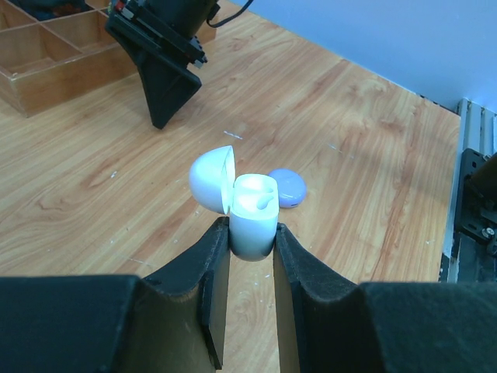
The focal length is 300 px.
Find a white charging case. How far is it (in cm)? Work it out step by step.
Pixel: (247, 197)
Edge pixels: (208, 151), (273, 243)
Apparent span = √((273 − 208)² + (243 − 151)²) = 113 px
Physical span ≈ 4.7 cm
Distance from the camera = focal length × physical span ÷ apparent span = 300 × 4.7 ÷ 113 = 12.5 cm
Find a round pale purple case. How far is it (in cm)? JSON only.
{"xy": [292, 189], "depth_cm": 33.7}
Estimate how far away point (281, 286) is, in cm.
10.0
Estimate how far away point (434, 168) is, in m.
0.46
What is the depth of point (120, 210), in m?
0.29
